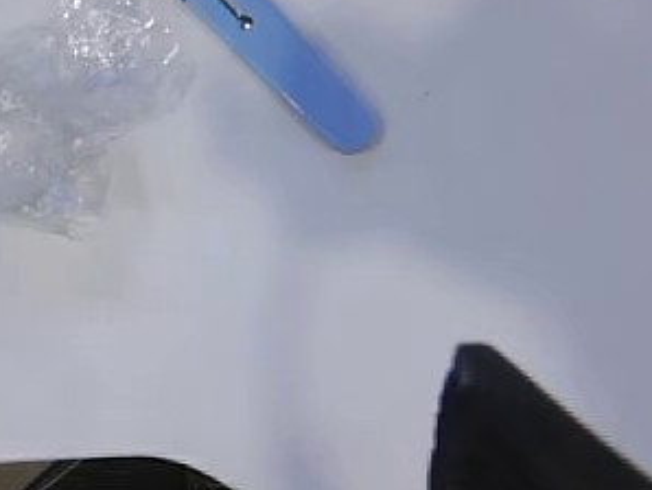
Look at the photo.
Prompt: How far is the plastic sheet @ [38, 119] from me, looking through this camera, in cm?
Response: 31.5 centimeters.

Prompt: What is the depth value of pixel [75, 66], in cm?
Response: 32.1 centimeters.

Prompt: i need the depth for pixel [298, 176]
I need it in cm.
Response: 31.4 centimeters.

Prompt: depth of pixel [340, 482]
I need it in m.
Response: 0.313 meters.

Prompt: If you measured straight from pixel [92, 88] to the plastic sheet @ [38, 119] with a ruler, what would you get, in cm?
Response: 2.0 centimeters.

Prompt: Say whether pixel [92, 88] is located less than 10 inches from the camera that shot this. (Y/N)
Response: N.

